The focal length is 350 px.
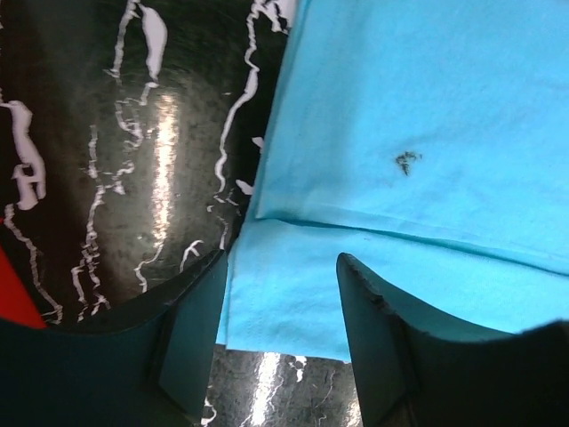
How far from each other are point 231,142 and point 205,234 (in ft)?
0.167

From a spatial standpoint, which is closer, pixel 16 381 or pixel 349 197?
pixel 16 381

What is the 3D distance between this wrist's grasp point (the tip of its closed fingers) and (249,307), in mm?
66

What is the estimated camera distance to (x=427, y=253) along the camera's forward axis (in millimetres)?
196

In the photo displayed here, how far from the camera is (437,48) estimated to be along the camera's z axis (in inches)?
5.96

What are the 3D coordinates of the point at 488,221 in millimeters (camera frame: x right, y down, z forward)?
(112, 2, 190)

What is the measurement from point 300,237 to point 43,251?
13.6 centimetres

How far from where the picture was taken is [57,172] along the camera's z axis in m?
0.166

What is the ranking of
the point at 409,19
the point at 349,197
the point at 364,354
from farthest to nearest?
the point at 349,197 > the point at 409,19 > the point at 364,354

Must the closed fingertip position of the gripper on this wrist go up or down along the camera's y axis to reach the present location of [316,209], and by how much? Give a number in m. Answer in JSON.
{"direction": "up", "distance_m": 0.023}

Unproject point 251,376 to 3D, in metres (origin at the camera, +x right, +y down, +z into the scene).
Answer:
(-0.023, 0.105, 0.226)

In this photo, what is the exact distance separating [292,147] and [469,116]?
0.284 ft

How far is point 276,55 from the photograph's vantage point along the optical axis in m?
0.152

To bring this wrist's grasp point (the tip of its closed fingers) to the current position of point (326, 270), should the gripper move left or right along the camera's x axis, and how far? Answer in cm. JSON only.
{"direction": "right", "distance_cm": 2.5}

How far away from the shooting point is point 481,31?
0.149m

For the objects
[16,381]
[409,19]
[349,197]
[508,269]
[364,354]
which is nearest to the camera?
[16,381]

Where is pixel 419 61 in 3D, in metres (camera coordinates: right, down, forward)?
(0.059, -0.069, 0.153)

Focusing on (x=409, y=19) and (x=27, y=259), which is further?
(x=27, y=259)

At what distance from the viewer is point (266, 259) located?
192 millimetres

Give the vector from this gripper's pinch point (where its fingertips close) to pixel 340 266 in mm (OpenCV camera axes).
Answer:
(28, 4, 17)

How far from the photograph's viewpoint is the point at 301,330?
0.212m

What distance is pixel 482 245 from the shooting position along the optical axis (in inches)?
7.71

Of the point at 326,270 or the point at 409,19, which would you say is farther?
the point at 326,270

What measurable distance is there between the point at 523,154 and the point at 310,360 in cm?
17.0

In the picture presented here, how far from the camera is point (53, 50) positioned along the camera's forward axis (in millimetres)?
145

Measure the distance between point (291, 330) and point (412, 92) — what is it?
0.148 meters

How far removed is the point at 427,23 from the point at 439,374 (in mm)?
146
